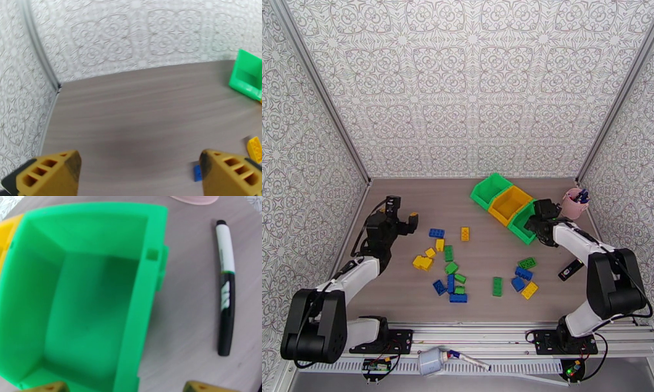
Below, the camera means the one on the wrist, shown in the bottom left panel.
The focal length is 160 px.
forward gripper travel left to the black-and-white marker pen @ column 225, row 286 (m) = 0.07
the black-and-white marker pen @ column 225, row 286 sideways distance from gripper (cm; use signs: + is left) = -9
